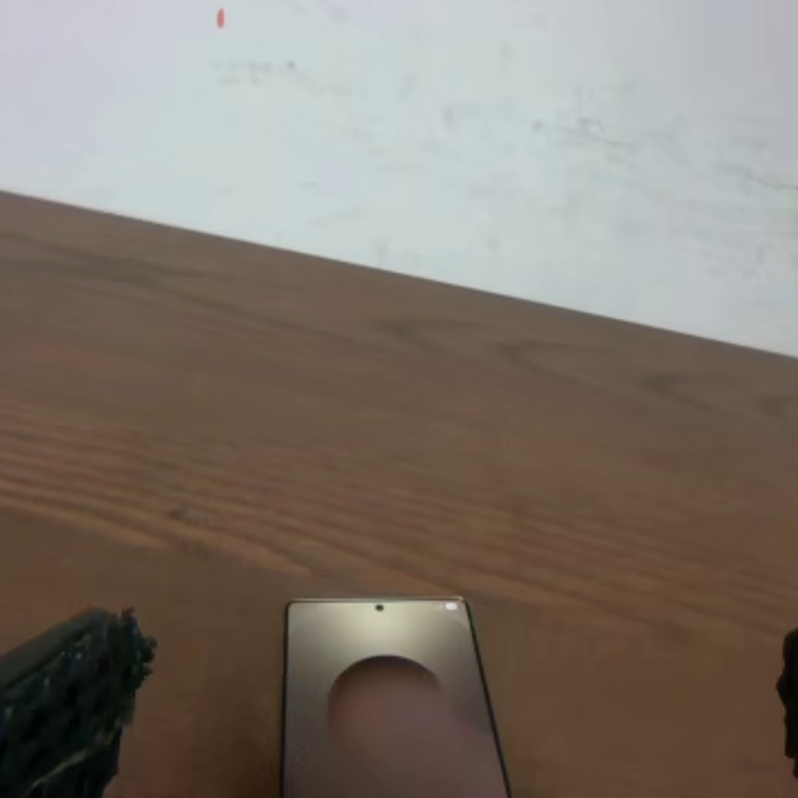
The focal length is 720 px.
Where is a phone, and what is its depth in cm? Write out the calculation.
Location: (389, 699)
Edges: (284, 698), (486, 698)
Apparent size = 486 - 284 = 202 px
Actual size ≈ 7.5 cm
Depth = focal length * actual size / apparent size = 720 * 7.5 / 202 = 26.7 cm
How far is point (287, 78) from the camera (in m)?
0.54
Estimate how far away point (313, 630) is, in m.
0.28
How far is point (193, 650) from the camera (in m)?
0.27
